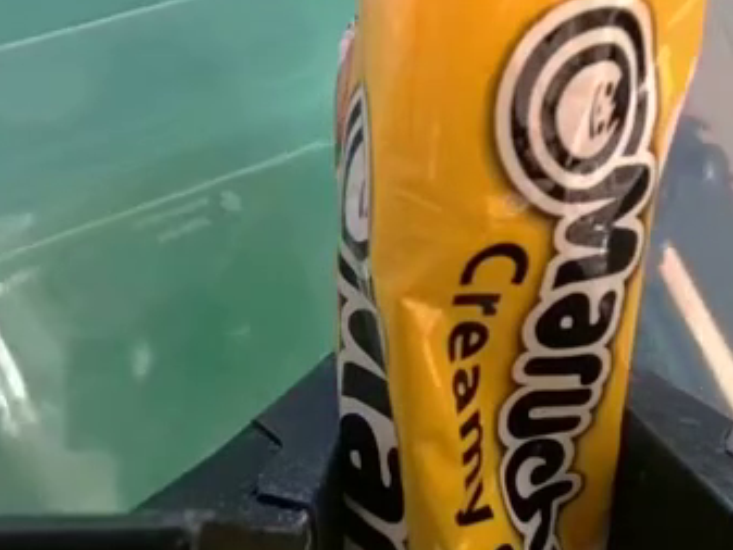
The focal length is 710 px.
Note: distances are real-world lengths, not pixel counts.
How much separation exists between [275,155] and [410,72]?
226 mm

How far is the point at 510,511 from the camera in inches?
2.71

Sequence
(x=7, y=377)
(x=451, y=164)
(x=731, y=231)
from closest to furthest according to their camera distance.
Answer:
1. (x=451, y=164)
2. (x=7, y=377)
3. (x=731, y=231)

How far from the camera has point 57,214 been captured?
0.847 ft

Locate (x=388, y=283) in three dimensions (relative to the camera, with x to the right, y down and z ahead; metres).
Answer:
(0.002, 0.001, 0.064)

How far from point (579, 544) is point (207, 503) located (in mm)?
41

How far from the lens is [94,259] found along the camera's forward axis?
26.0 cm

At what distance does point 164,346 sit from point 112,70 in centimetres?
10.4

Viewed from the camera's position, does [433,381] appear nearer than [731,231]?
Yes

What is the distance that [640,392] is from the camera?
8.2 centimetres

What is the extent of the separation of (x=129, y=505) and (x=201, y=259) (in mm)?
89

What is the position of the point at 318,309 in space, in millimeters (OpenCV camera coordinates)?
(-18, 13, 276)

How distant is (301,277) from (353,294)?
8.10 inches

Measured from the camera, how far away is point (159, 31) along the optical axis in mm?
274

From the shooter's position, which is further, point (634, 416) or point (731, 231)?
point (731, 231)

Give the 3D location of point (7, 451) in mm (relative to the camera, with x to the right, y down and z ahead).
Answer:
(-119, 59, 246)

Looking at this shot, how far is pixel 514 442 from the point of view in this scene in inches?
2.66

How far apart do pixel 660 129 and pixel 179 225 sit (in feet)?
0.745

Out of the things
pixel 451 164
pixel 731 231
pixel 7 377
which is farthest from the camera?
pixel 731 231

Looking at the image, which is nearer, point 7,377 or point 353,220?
point 353,220

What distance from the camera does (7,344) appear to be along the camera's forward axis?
250 mm

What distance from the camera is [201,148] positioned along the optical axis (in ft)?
0.894

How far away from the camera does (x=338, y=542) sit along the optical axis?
72 mm
